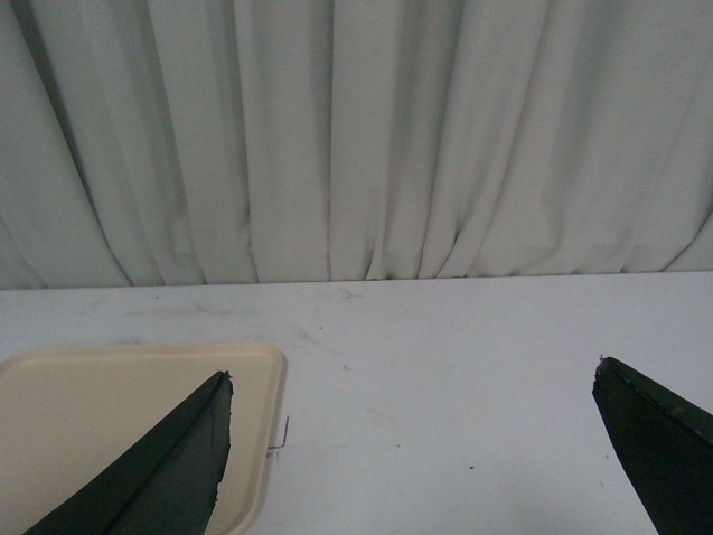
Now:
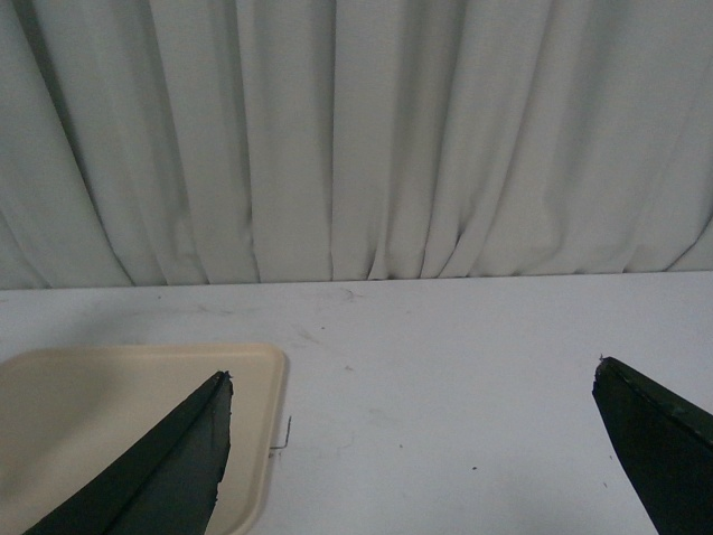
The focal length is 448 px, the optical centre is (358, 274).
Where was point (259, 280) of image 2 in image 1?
[257, 280]
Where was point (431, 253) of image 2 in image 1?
[429, 253]
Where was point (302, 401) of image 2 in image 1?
[300, 401]
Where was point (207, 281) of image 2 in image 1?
[205, 281]
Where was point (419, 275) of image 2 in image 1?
[416, 276]
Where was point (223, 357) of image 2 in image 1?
[221, 357]
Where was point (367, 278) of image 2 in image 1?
[365, 278]
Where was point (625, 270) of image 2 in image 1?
[622, 270]
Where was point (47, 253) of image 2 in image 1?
[45, 253]
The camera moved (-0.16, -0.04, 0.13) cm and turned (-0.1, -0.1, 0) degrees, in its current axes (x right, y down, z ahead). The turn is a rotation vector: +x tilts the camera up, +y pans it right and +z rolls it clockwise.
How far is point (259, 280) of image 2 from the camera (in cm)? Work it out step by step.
In image 1: (257, 280)
Lens distortion: small
Corrected for the turn = (257, 280) rotated by (0.1, 0.1, 0) degrees = (258, 279)
Disparity in x = 258 - 259 = -1 px, too small to triangulate
Estimated depth ≈ 61.1 cm
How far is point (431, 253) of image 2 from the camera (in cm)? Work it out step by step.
In image 1: (429, 253)
Lens distortion: small
Corrected for the turn = (429, 253) rotated by (0.1, 0.1, 0) degrees = (430, 252)
Disparity in x = 430 - 431 = -1 px, too small to triangulate
Estimated depth ≈ 59.3 cm
